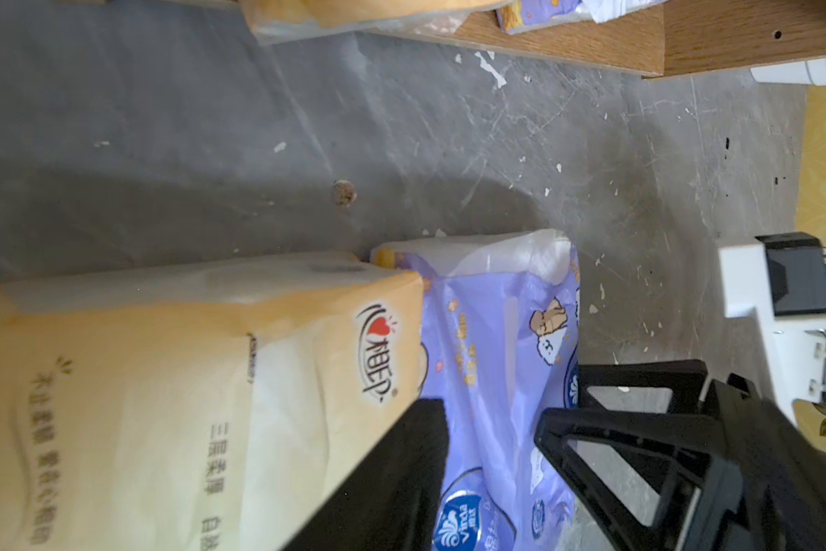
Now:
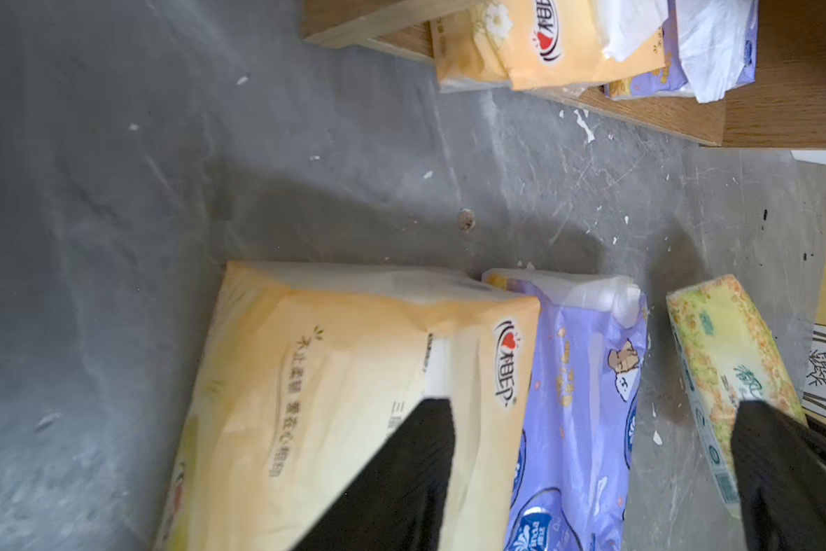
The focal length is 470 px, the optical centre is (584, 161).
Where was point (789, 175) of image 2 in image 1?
[752, 99]
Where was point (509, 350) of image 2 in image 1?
[380, 337]
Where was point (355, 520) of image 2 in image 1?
on the gripper
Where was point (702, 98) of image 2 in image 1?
[599, 16]
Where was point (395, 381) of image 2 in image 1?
[209, 401]
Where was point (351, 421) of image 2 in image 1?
[148, 459]
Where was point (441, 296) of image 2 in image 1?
[279, 289]
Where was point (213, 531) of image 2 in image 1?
out of view
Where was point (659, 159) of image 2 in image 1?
[593, 98]
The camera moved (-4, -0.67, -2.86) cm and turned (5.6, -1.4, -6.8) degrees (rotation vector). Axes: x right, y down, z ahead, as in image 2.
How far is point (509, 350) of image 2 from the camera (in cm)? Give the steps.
In image 1: (380, 337)
Lens distortion: small, but non-square pixels can throw off triangulation
Depth: about 17.5 cm
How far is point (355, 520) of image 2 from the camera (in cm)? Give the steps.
In image 1: it moves with the camera, so can't triangulate
Depth: about 6.7 cm
